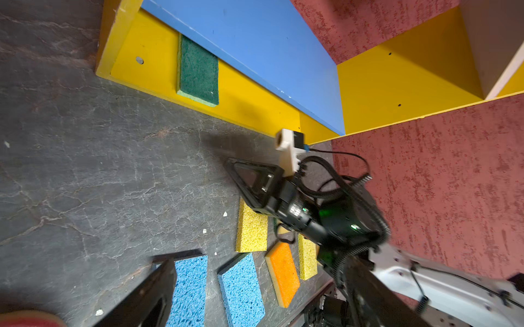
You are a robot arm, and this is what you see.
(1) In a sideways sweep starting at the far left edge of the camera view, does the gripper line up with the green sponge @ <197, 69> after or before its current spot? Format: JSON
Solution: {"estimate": "before"}
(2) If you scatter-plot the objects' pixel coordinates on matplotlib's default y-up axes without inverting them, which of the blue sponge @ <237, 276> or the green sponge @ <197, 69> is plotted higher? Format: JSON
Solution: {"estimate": "the blue sponge"}
